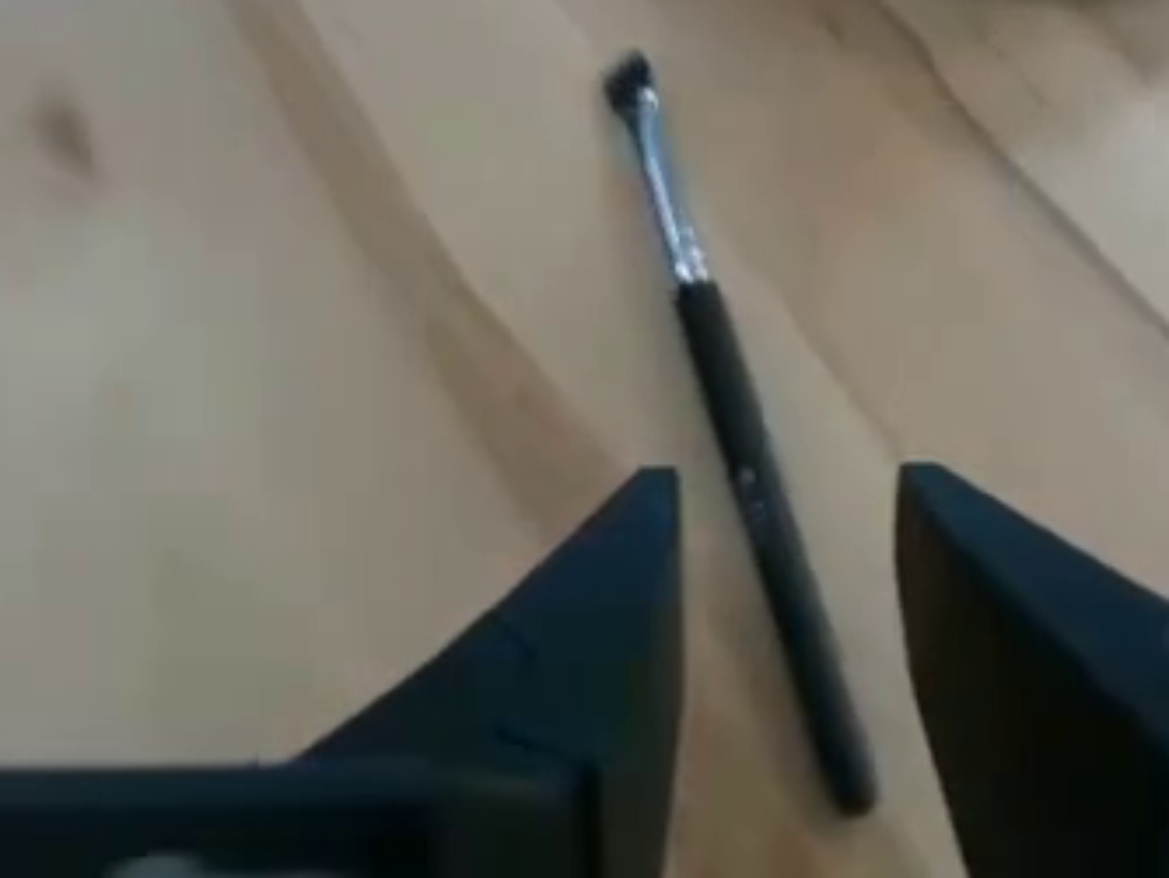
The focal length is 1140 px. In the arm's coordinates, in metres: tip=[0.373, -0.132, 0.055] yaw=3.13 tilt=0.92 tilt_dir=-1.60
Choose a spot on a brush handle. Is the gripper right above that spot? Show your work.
Brush handle: pixel (726, 386)
Spot straight below the gripper: (766, 696)
Error right in the picture ≈ -0.006 m
Error up in the picture ≈ 0.047 m
Picture right, in the arm's axes = (cos(yaw), sin(yaw)) = (cos(3.13), sin(3.13)) = (-1.000, 0.012)
Picture up, in the arm's axes = (-sin(yaw), cos(yaw)) = (-0.012, -1.000)
Move = error right × picture right + error up × picture up = -0.006 × (-1.000, 0.012) + 0.047 × (-0.012, -1.000) = (0.005, -0.047) m
New position = tip + move = (0.373, -0.132) + (0.005, -0.047) = (0.378, -0.179) m
Distance to move = √(0.005² + (-0.047)²) = 0.047 m
Lined up (within 0.02 m)? 0.047 ≥ 0.02, so no
